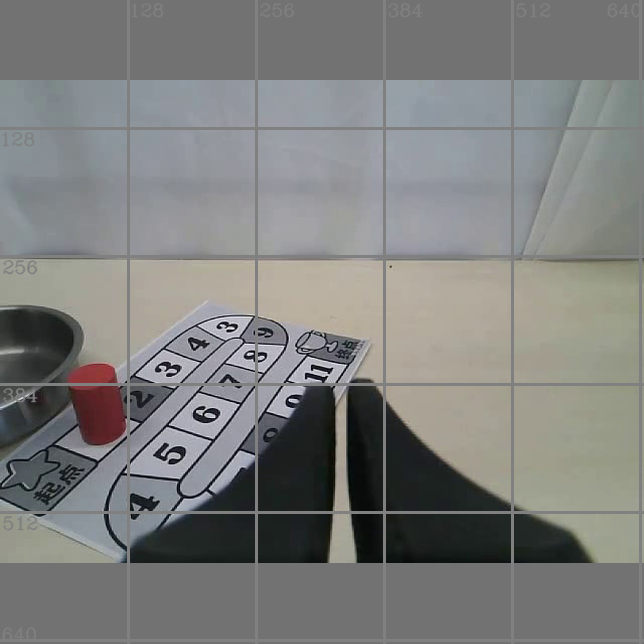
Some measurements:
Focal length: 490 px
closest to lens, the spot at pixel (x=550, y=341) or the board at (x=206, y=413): The board at (x=206, y=413).
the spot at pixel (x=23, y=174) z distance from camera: 0.63 meters.
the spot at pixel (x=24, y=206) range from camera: 0.65 meters.
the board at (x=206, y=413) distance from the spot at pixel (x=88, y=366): 0.10 meters.
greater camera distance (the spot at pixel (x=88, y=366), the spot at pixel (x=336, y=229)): The spot at pixel (x=336, y=229).
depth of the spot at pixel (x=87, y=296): 0.60 meters.
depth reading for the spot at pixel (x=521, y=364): 0.50 meters.
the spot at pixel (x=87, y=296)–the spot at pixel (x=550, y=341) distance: 0.54 meters.
